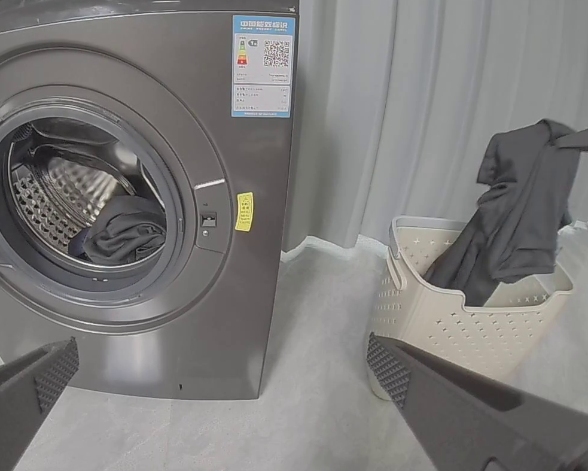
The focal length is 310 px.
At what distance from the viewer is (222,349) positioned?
54.1 cm

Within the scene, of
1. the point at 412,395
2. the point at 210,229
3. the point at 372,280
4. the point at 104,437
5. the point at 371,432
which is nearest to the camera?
the point at 412,395

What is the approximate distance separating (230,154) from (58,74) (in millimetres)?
233

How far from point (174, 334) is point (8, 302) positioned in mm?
318

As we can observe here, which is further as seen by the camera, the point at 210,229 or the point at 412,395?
the point at 210,229

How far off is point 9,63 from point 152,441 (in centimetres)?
71.0

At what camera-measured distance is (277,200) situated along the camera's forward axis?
15.65 inches

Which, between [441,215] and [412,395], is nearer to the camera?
[412,395]

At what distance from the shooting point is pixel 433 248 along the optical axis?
0.77m

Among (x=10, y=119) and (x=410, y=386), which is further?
(x=10, y=119)

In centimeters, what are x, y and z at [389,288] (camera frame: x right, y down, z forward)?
(21.2, 11.8, 70.2)

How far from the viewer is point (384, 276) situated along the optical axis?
741 mm

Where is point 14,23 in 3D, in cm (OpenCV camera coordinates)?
(-30.4, -23.4, 20.0)

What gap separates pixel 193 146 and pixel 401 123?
0.88 metres

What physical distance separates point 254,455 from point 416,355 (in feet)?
2.08

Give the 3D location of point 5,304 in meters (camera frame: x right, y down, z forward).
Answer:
(-0.513, 0.153, 0.412)

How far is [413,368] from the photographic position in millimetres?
90

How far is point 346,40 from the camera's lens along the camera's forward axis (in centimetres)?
86.2

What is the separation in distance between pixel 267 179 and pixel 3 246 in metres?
0.43

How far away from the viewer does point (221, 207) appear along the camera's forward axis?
393 mm

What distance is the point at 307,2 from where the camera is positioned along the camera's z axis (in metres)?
0.71

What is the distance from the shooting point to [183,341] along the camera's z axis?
20.23 inches

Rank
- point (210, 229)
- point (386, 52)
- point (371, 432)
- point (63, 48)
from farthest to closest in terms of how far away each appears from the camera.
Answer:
1. point (386, 52)
2. point (371, 432)
3. point (210, 229)
4. point (63, 48)
